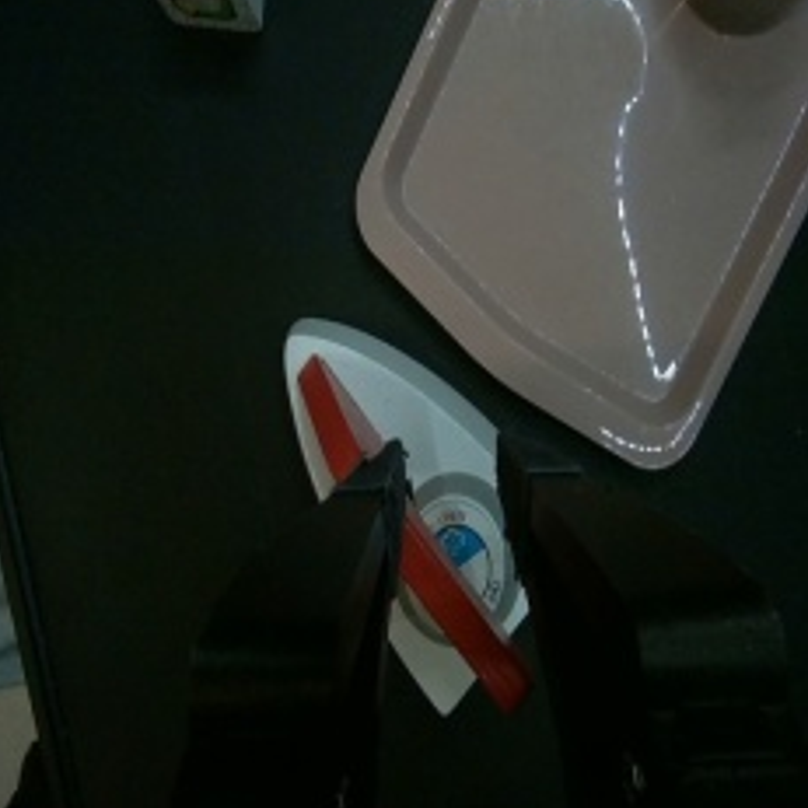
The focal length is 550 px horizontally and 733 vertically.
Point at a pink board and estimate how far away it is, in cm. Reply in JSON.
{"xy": [599, 190], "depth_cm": 21.5}
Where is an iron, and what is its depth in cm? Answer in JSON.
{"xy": [421, 435], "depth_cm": 18.8}
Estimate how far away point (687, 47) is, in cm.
21.6
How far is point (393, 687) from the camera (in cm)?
22.0
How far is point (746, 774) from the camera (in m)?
0.066
